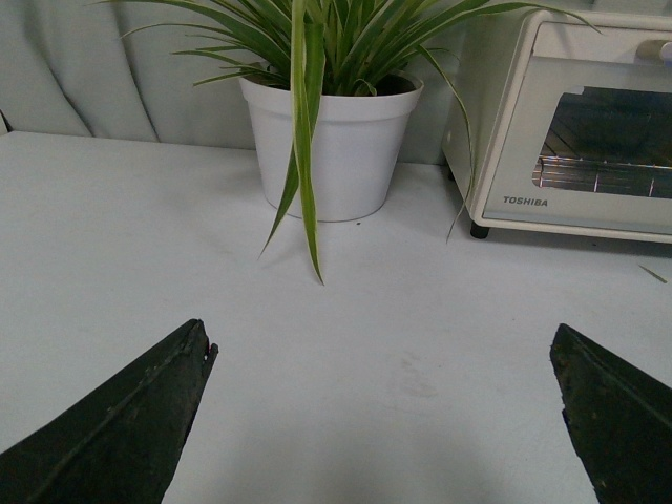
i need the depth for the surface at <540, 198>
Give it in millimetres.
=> 368 millimetres
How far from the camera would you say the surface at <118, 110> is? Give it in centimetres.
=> 55.8 centimetres
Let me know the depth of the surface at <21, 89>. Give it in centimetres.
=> 54.6 centimetres
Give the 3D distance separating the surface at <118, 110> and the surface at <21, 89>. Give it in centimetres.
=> 12.4 centimetres
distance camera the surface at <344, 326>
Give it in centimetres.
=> 30.7 centimetres
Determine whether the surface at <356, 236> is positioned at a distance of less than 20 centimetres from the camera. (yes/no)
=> no
